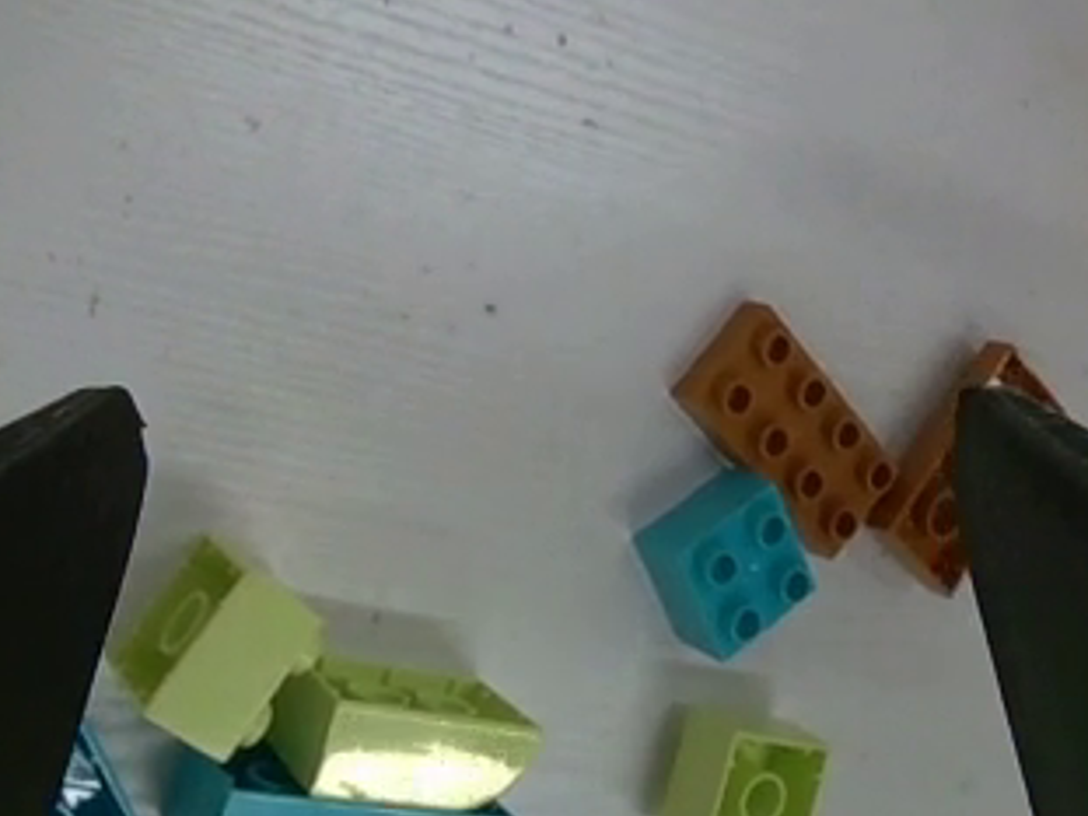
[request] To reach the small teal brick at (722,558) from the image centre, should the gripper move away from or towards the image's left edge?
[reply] away from
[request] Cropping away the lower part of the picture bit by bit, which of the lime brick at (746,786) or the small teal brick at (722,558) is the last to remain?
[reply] the small teal brick
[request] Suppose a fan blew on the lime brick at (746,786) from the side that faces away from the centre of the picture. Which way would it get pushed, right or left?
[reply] left
